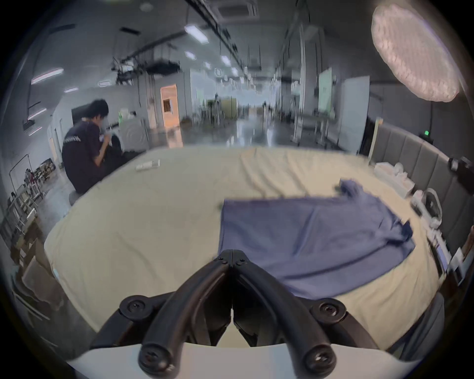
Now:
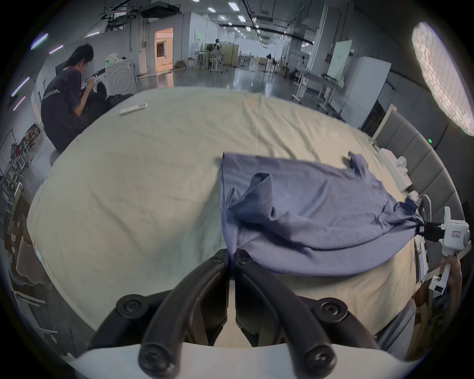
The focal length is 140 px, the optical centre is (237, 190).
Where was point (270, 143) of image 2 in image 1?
[262, 188]
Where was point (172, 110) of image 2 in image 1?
[181, 168]
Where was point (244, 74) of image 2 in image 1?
[245, 124]
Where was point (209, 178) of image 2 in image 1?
[212, 221]
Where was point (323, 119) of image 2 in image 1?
[315, 155]
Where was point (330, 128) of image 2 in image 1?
[322, 161]
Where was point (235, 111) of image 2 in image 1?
[233, 165]
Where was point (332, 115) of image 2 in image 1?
[330, 147]
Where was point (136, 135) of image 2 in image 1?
[152, 189]
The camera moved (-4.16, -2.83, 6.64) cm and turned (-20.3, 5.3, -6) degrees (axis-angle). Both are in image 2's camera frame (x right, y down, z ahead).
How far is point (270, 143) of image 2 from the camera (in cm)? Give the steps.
In image 1: (262, 188)
Lens distortion: small
With the camera's turn undone = (262, 188) rotated by (20.3, -5.3, 6) degrees = (253, 139)
Disparity in x = 253 - 270 = -17 px
Pixels from centre = 253 - 237 = 16 px
Depth = (focal length * move right - pixels from centre * move ahead) / disparity = (140 * (-4.16) - 16 * 6.64) / (-17) = (-582.4 - 106.24) / (-17) = -688.64 / (-17) = 40.5 cm
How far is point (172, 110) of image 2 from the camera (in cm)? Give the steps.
In image 1: (181, 168)
Lens distortion: too large to triangulate
Estimated depth: about 48.4 cm
